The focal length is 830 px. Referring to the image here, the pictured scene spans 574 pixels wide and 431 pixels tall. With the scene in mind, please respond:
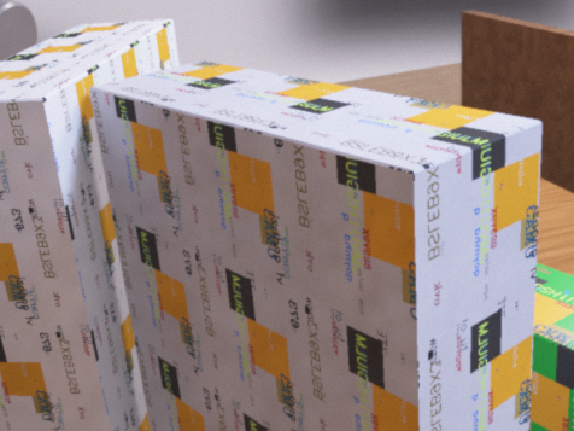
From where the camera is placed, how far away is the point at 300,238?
0.27 m

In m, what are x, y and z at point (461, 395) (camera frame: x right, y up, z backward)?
(0.055, -0.057, -0.260)

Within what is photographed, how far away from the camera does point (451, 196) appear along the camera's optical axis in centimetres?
23.2

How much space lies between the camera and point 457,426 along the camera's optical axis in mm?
263

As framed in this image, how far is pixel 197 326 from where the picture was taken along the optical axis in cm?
34.1

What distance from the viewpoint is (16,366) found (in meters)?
0.36

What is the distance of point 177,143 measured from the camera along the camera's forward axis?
0.31 metres

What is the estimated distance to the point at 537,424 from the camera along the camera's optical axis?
1.276 feet

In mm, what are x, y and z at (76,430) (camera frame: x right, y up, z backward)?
(-95, -97, -373)

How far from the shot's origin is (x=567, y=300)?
400mm
